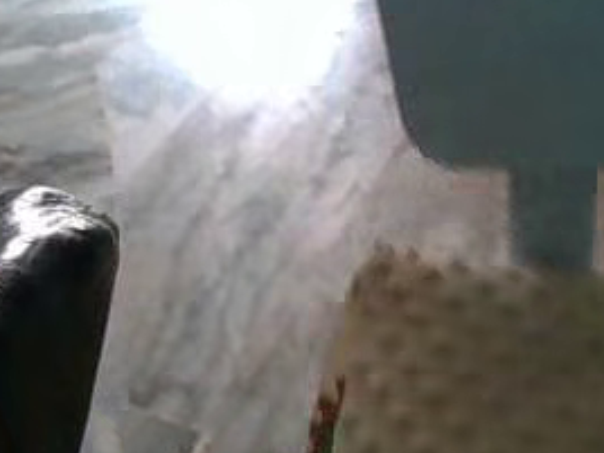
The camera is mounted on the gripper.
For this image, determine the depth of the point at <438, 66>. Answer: 43.5 centimetres
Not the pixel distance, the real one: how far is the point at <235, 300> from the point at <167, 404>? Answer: 14.4 centimetres
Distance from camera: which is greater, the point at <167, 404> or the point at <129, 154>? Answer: the point at <129, 154>
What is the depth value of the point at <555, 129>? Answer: 44.4 centimetres
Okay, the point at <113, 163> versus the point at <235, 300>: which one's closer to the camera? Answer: the point at <235, 300>
